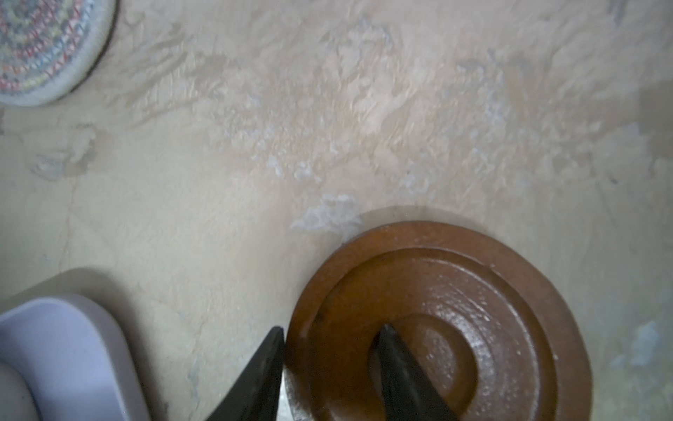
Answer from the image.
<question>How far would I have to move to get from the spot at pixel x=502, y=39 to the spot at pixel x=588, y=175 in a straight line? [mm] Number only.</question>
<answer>60</answer>
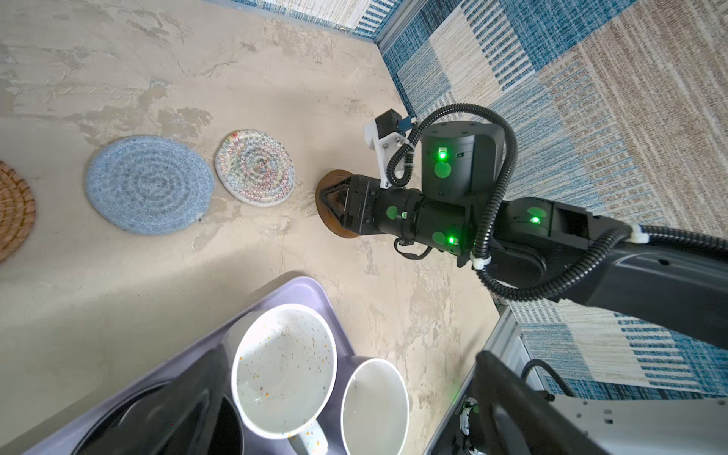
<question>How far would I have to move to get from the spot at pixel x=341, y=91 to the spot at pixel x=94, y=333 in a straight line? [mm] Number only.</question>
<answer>487</answer>
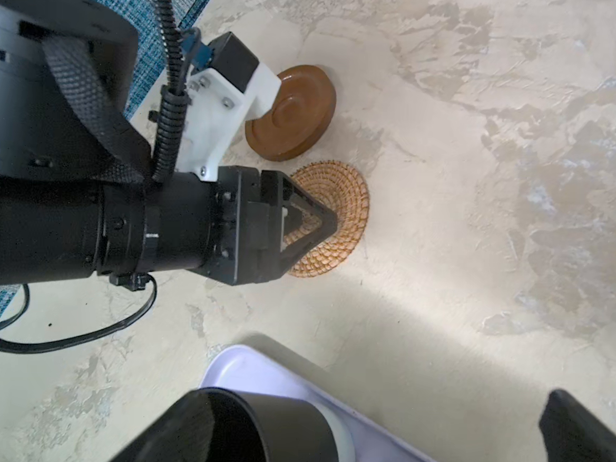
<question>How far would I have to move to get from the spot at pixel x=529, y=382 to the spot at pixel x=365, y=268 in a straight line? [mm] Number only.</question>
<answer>137</answer>
